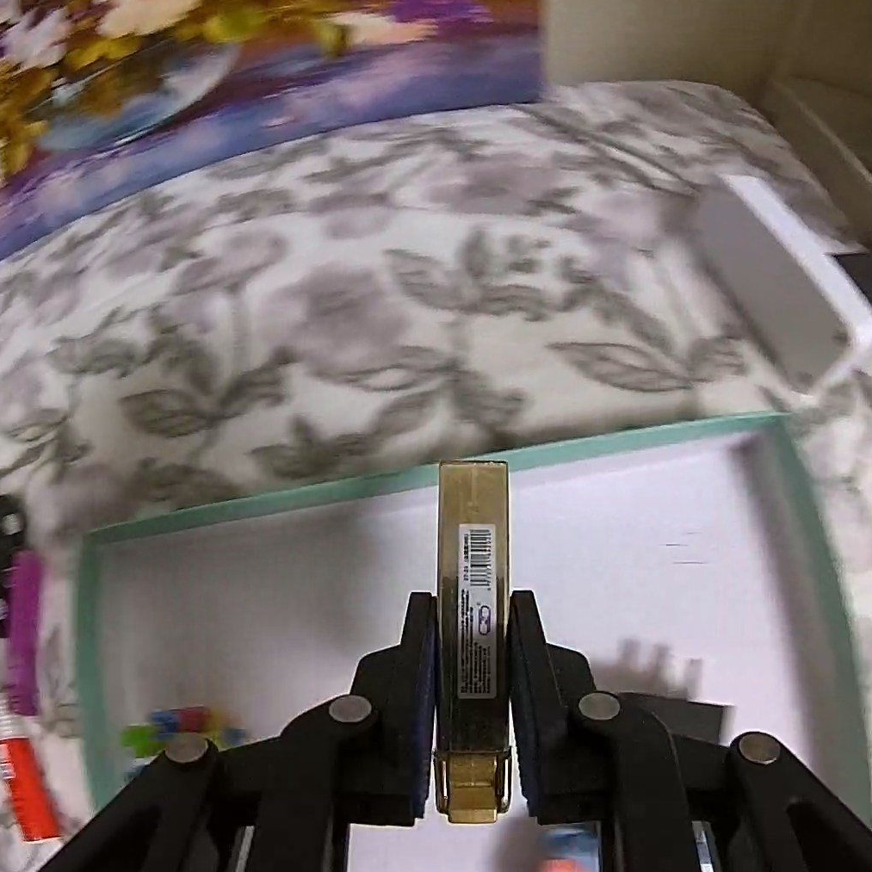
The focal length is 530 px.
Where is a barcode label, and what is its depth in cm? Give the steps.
Location: (473, 539)
Edge pixels: (476, 698), (478, 524)
Apparent size = √((478 - 476)² + (698 - 524)²) = 174 px
Physical size ≈ 3.7 cm
Depth = focal length × physical size / apparent size = 530 × 3.7 / 174 = 11.3 cm
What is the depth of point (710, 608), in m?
0.183
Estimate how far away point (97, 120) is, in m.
0.233
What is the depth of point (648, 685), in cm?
17.4
